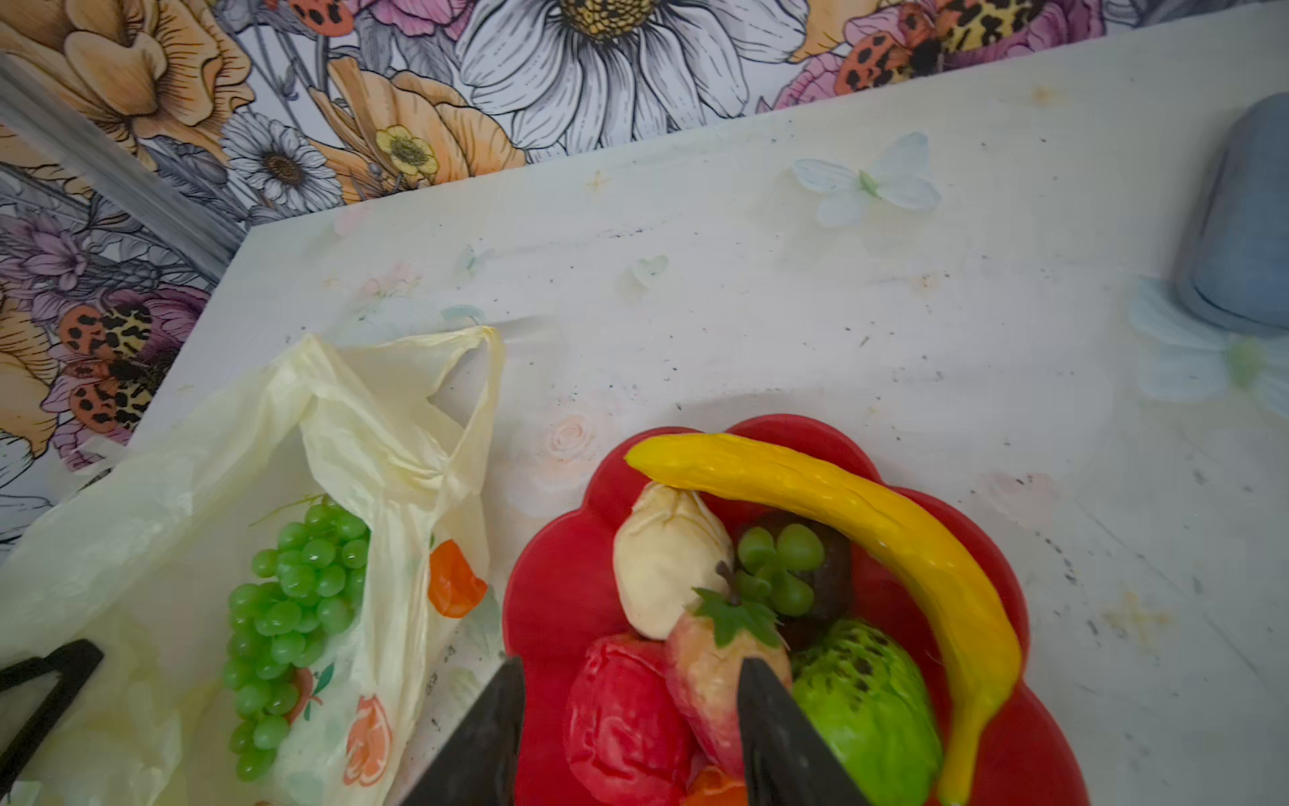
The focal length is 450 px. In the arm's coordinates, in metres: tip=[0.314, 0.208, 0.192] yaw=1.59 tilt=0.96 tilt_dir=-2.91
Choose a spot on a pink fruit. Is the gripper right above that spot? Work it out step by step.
Pink fruit: pixel (703, 670)
Spot straight below the gripper: (693, 676)
Offset right in the image ≈ 0.004 m
Offset up in the image ≈ 0.002 m
Image right, in the arm's axes = (cos(yaw), sin(yaw)) = (cos(1.59), sin(1.59)) = (-0.019, 1.000)
Image up, in the arm's axes = (-sin(yaw), cos(yaw)) = (-1.000, -0.019)
Move = offset right · image right + offset up · image up = 0.004 · (-0.019, 1.000) + 0.002 · (-1.000, -0.019) = (-0.002, 0.004) m
Target = tip + move = (0.314, 0.208) + (-0.002, 0.004) = (0.312, 0.212) m
Distance to move = √((-0.002)² + 0.004²) = 0.004 m
Lined up (within 0.02 m)? 0.004 < 0.02, so yes
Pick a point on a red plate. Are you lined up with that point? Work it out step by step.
Red plate: pixel (558, 571)
Spot straight below the gripper: (693, 676)
Offset right in the image ≈ -0.086 m
Offset up in the image ≈ 0.051 m
Image right, in the arm's axes = (cos(yaw), sin(yaw)) = (cos(1.59), sin(1.59)) = (-0.019, 1.000)
Image up, in the arm's axes = (-sin(yaw), cos(yaw)) = (-1.000, -0.019)
Move = offset right · image right + offset up · image up = -0.086 · (-0.019, 1.000) + 0.051 · (-1.000, -0.019) = (-0.049, -0.087) m
Target = tip + move = (0.314, 0.208) + (-0.049, -0.087) = (0.265, 0.121) m
Distance to move = √((-0.049)² + (-0.087)²) = 0.100 m
Lined up (within 0.02 m)? 0.100 ≥ 0.02, so no
